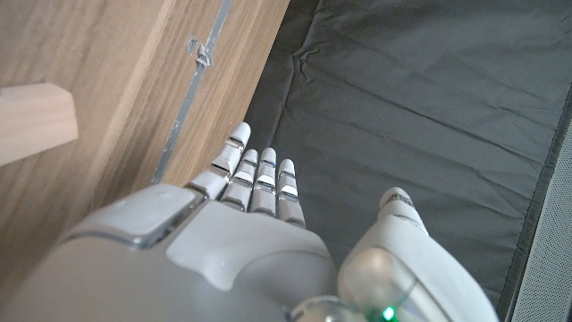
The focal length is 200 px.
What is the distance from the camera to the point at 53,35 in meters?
0.10

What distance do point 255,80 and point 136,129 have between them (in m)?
0.35

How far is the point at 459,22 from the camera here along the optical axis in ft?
1.82

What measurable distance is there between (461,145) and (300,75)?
48.2 centimetres

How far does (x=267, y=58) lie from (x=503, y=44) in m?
0.67

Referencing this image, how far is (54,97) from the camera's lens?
10.1cm

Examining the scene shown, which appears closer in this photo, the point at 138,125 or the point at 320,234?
the point at 138,125

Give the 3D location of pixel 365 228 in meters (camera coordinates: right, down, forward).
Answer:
(0.205, 0.151, 0.537)

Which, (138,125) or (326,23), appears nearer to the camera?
(138,125)

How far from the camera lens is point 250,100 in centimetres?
51.4

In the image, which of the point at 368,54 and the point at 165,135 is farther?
the point at 368,54

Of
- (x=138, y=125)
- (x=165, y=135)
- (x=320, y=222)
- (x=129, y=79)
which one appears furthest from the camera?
(x=320, y=222)

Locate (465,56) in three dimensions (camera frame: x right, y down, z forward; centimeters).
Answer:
(49.3, -28.8, 55.7)

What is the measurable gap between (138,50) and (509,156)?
0.85m

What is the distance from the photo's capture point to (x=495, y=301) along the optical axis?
1.867 ft

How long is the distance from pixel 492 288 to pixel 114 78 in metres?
0.91

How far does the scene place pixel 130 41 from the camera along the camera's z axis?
0.14 meters

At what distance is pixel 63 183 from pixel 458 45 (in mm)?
823

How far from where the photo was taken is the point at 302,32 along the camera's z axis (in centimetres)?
52.4

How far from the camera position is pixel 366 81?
0.54 meters

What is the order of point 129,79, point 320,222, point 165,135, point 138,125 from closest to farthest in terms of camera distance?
point 129,79 < point 138,125 < point 165,135 < point 320,222

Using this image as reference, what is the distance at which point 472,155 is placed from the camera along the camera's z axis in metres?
0.56

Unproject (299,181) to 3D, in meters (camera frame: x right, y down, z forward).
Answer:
(0.027, 0.032, 0.525)
